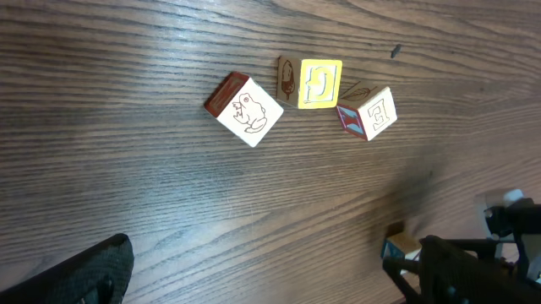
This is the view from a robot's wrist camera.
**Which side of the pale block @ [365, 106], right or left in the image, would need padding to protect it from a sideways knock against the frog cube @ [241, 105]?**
Left

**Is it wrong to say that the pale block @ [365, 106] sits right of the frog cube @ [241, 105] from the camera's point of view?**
No

